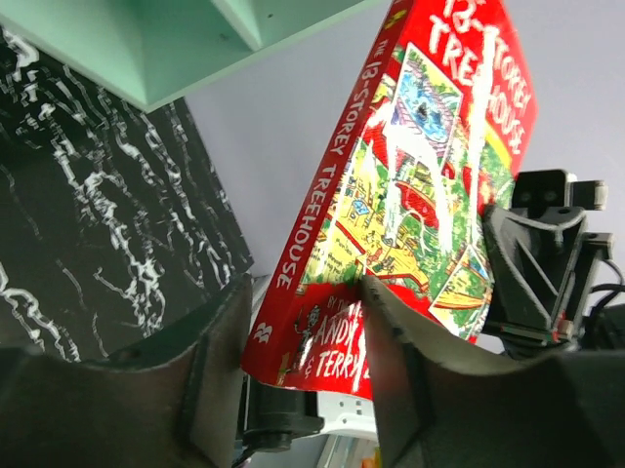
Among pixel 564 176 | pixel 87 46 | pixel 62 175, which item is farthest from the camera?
pixel 87 46

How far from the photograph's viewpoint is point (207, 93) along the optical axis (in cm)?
62.9

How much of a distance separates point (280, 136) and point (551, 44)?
40.3 centimetres

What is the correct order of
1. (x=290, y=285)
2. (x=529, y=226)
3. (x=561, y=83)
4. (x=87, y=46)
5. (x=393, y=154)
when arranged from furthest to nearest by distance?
(x=561, y=83), (x=87, y=46), (x=529, y=226), (x=393, y=154), (x=290, y=285)

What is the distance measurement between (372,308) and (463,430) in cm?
6.4

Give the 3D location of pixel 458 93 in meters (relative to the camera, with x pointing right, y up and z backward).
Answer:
(0.063, 0.063, -0.165)

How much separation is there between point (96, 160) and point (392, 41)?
380mm

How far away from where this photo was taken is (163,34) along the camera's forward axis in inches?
19.97

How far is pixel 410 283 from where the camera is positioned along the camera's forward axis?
0.509 ft

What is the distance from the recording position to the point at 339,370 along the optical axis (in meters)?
0.131

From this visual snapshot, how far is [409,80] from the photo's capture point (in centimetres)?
14.5

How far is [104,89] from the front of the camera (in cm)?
45.1

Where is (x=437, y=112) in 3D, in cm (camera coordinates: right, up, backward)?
(5.1, 5.2, -15.7)

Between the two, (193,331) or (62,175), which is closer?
(193,331)

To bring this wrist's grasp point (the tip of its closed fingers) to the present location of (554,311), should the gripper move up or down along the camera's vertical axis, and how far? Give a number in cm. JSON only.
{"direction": "down", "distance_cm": 2.3}

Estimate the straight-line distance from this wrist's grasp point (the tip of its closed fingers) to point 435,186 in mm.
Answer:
68

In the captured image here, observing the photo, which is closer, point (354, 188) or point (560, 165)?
point (354, 188)

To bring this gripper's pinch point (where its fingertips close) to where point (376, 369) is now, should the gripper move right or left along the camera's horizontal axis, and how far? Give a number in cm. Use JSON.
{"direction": "right", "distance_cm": 2.1}

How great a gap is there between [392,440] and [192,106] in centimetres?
63.5

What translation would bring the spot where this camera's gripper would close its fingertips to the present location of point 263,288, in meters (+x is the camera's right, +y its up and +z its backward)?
(-0.090, -0.072, -0.542)

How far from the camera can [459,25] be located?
0.524 ft

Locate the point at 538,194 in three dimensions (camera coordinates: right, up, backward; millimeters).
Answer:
(180, 35, -302)

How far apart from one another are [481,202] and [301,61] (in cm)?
47.9

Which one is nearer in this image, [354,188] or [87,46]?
[354,188]

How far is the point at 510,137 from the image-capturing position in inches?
7.97

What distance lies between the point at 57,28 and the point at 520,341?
0.513 metres

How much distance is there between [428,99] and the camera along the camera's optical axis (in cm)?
15.2
